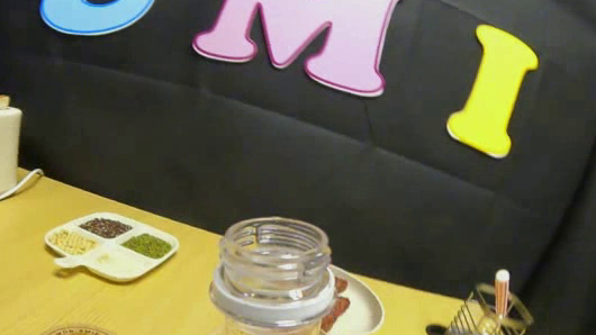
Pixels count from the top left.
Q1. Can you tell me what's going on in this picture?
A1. A clear open-topped container stands on a light wooden table with a divided dish of beans or grains, another pale dish and a wire holder, in front of a black backdrop with colourful letters.

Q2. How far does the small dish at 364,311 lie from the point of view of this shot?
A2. 441 mm

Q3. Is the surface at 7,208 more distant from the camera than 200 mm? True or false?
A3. true

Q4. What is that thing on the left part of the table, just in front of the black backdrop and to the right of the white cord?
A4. It is a white divided dish holding different small beans or grains.

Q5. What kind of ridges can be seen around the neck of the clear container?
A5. Screw threads

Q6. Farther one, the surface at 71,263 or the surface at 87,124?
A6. the surface at 87,124

